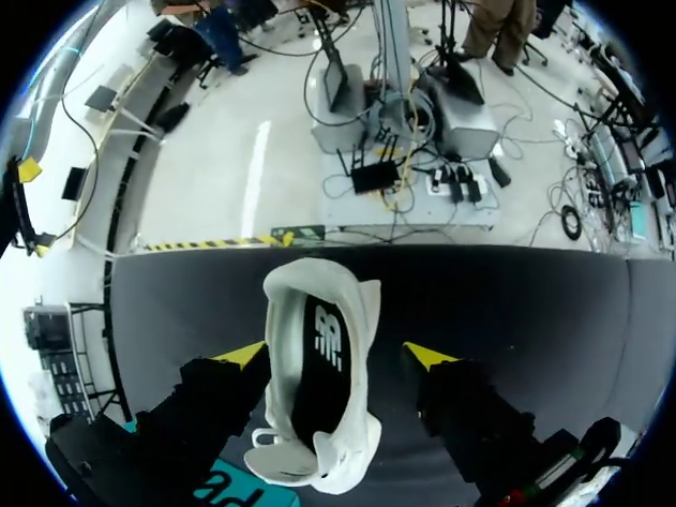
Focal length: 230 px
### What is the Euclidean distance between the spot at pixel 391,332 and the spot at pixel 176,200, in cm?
Around 191.4cm, point to point.

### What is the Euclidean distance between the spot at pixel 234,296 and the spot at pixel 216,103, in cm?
Around 217.8cm, point to point.

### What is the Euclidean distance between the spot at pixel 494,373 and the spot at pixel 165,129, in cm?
Around 302.7cm, point to point.

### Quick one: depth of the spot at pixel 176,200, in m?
That's 1.461m.

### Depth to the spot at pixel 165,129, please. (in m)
That's 1.700m.

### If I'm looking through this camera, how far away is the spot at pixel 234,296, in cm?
It's roughly 27.7cm from the lens.

